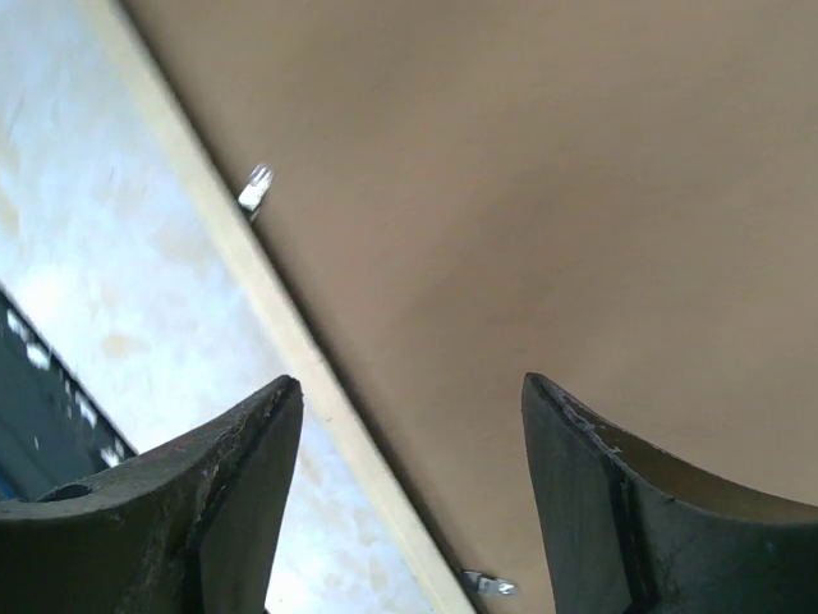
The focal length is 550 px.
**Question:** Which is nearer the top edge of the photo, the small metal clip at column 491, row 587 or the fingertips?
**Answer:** The fingertips.

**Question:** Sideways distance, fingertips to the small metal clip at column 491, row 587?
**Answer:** 31 millimetres to the right.

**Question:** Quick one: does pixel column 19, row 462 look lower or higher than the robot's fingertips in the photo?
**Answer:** Lower.

